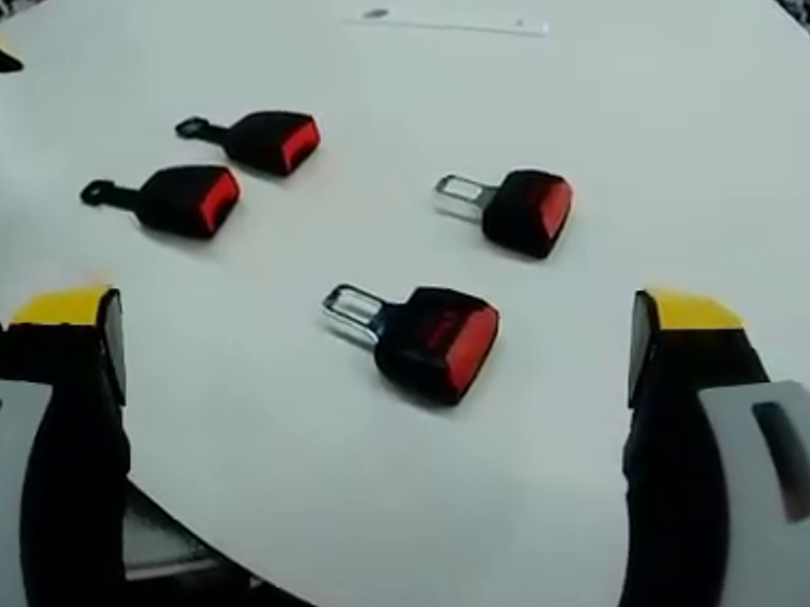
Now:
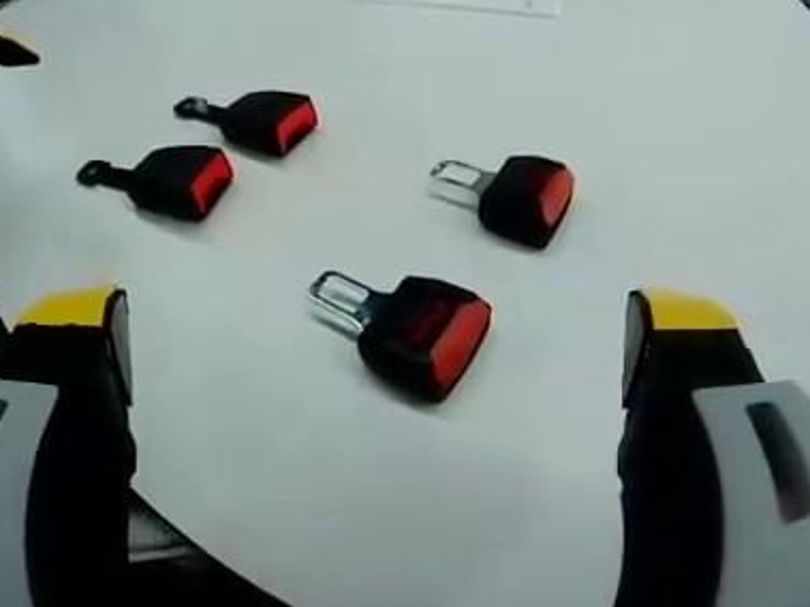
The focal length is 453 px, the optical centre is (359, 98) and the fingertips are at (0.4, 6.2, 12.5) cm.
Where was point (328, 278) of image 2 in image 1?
[341, 292]
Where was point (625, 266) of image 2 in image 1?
[623, 273]
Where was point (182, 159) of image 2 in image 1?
[189, 178]
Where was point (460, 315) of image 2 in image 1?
[471, 322]
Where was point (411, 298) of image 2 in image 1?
[424, 307]
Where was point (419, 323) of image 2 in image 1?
[433, 331]
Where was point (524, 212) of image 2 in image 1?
[526, 224]
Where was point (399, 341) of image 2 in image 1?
[414, 348]
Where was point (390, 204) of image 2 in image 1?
[393, 219]
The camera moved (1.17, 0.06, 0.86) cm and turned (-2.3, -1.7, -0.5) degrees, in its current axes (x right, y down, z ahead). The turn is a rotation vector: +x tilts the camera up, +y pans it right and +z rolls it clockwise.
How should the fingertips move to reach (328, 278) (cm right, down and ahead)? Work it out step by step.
Same point in image 1: (341, 292)
Lens distortion: small
Corrected for the turn = (341, 292) rotated by (2.3, 1.7, 0.5) degrees = (353, 271)
Disparity in x = 353 - 328 = 25 px
Pixels from centre = 353 - 359 = -6 px
Depth = (focal length * move right - pixels from centre * move ahead) / disparity = (453 * 1.17 - (-6) * 0.86) / 25 = (530.01 - (-5.16)) / 25 = 535.17 / 25 = 21.4 cm
Right of the camera ≈ -1.6 cm
Down from the camera ≈ 9.0 cm
From the fingertips = (right, down, depth) - fingertips = (-1.6, 9.0, 21.4) - (0.4, 6.2, 12.5) = (-2.0, 2.8, 8.9) cm
If I closed now, would that point be between the fingertips? no
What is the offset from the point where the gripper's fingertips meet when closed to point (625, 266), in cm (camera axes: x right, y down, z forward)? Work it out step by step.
Same point in image 1: (623, 273)
Lens distortion: too large to triangulate
Estimated depth ≈ 21.2 cm
Right of the camera ≈ 15.1 cm
Down from the camera ≈ 9.5 cm
From the fingertips = (right, down, depth) - fingertips = (15.1, 9.5, 21.2) - (0.4, 6.2, 12.5) = (14.7, 3.3, 8.7) cm
If I closed now, would that point be between the fingertips? no
